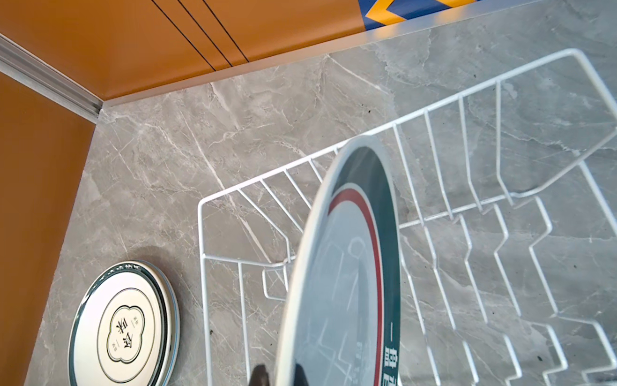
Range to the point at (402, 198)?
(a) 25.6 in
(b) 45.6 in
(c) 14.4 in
c
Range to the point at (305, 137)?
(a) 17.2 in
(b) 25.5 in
a
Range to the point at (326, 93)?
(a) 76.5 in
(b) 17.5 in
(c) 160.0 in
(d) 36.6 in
b
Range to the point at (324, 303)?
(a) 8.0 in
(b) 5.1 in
b
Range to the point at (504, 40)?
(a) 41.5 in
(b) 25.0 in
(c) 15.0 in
c
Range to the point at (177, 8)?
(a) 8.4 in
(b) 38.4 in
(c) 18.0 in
c
